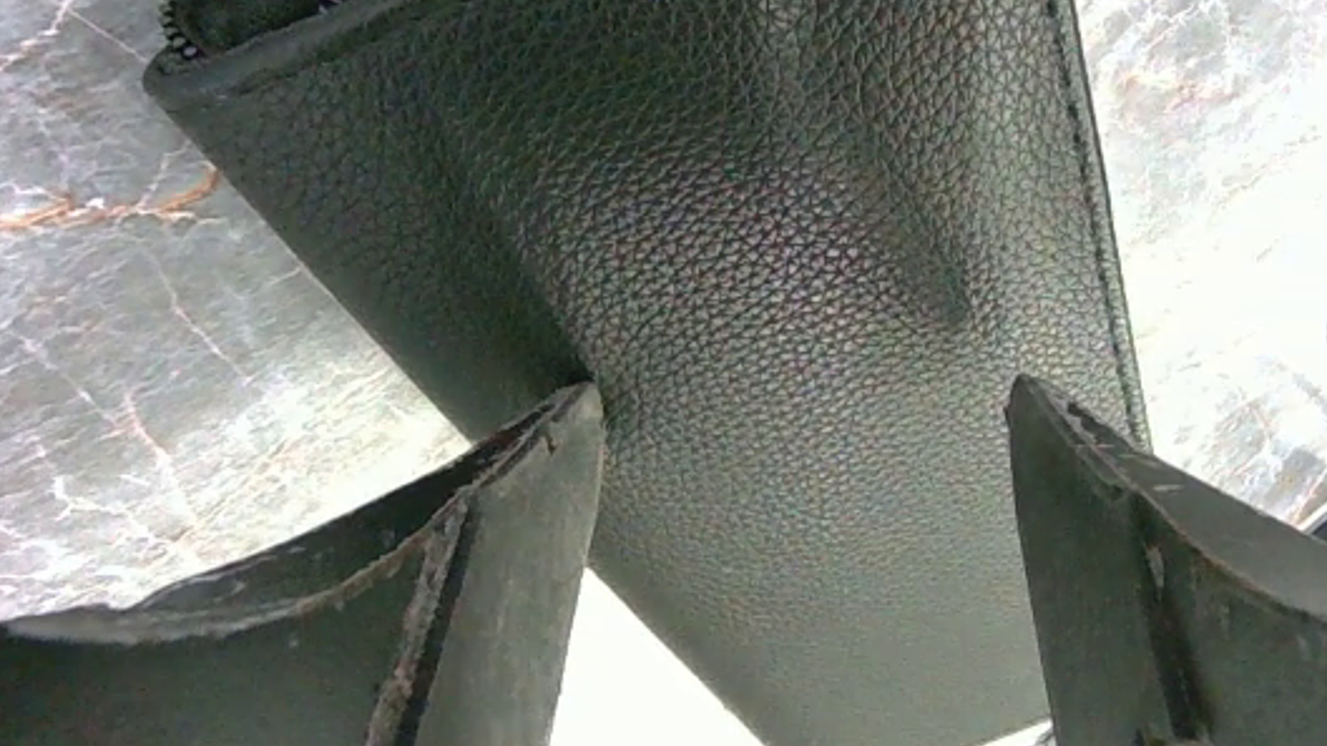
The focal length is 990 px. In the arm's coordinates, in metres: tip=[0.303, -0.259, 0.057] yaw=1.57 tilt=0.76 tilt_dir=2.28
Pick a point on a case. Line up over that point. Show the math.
Case: pixel (750, 149)
Spot straight below the gripper: (779, 382)
Error right in the picture ≈ -0.006 m
Error up in the picture ≈ 0.040 m
Picture right, in the arm's axes = (cos(yaw), sin(yaw)) = (cos(1.57), sin(1.57)) = (0.001, 1.000)
Picture up, in the arm's axes = (-sin(yaw), cos(yaw)) = (-1.000, 0.001)
Move = error right * picture right + error up * picture up = -0.006 * (0.001, 1.000) + 0.040 * (-1.000, 0.001) = (-0.040, -0.006) m
New position = tip + move = (0.303, -0.259) + (-0.040, -0.006) = (0.263, -0.265) m
Distance to move = sqrt((-0.040)^2 + (-0.006)^2) = 0.040 m
Lined up before moving (within 0.02 m)? 0.040 >= 0.02, so no
